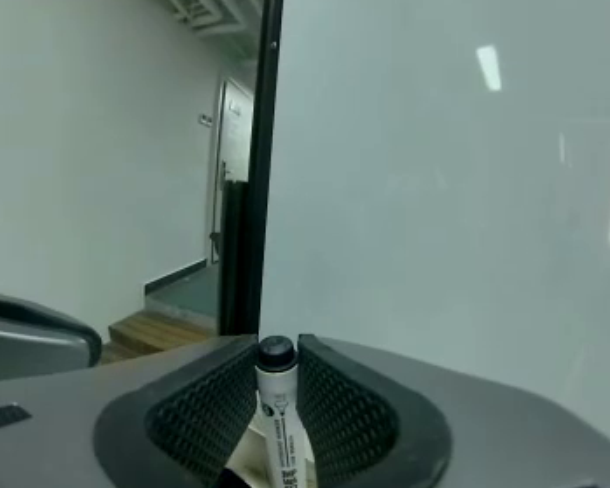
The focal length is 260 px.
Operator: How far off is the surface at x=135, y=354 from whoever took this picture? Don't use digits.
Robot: one hundred thirty-nine centimetres
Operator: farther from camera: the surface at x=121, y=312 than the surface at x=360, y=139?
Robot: yes
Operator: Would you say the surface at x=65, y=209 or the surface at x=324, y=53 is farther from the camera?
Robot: the surface at x=65, y=209
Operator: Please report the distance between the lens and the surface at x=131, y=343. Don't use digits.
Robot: one hundred forty-one centimetres
